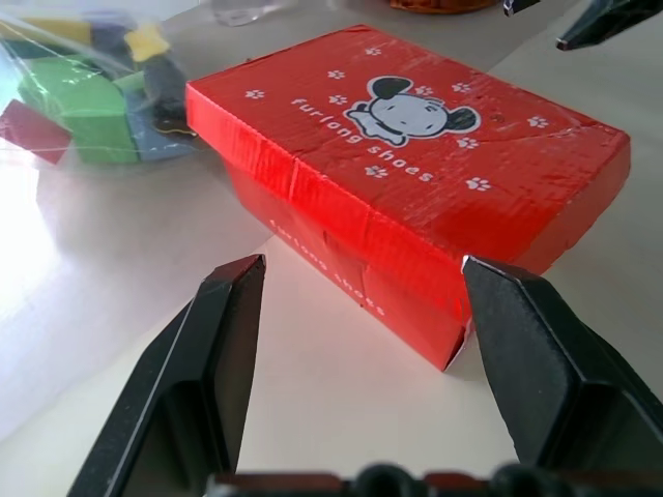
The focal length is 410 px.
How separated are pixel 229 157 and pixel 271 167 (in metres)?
0.04

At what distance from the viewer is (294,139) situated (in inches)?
8.29

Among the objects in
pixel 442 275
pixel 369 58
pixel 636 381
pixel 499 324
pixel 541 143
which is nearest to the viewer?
pixel 636 381

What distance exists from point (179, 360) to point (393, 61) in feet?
0.82

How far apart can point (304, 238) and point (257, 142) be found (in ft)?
0.22

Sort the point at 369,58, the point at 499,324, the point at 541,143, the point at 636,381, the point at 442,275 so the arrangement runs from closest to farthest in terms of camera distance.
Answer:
the point at 636,381, the point at 499,324, the point at 442,275, the point at 541,143, the point at 369,58

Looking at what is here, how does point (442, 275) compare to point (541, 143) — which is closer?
point (442, 275)

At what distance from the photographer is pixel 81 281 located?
29.0cm

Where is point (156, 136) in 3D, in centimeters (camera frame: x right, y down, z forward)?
(-14.6, -9.6, 33.9)

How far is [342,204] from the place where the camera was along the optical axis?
0.19 meters

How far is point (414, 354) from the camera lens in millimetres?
235

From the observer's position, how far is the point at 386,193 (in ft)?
0.61

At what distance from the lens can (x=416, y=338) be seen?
0.730ft

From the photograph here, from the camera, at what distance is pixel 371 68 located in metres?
0.26

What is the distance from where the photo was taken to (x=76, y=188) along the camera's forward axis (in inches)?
13.67

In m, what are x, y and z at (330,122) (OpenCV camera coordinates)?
(0.000, -0.069, 0.220)

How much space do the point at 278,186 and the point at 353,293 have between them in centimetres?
8.1

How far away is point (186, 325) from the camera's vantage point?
0.07 meters

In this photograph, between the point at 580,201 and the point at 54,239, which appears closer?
the point at 580,201

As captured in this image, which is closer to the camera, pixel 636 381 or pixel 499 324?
pixel 636 381

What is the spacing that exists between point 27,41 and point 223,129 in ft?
0.74

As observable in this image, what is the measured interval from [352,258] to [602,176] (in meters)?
0.13

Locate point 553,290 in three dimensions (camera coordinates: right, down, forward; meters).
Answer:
(0.042, 0.008, 0.076)
